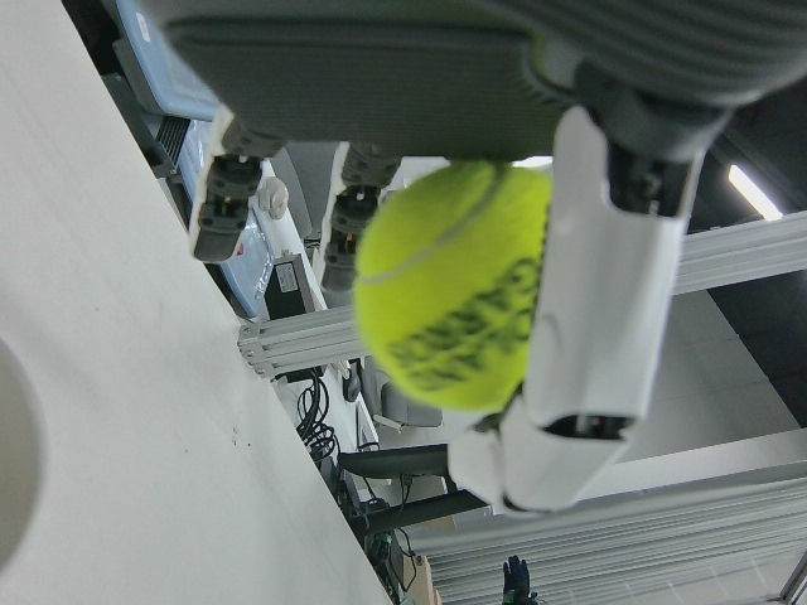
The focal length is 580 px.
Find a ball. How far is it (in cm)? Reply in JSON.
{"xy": [449, 255], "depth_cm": 11.3}
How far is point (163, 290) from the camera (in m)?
0.518
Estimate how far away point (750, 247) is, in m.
0.620
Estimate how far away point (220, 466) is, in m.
0.561
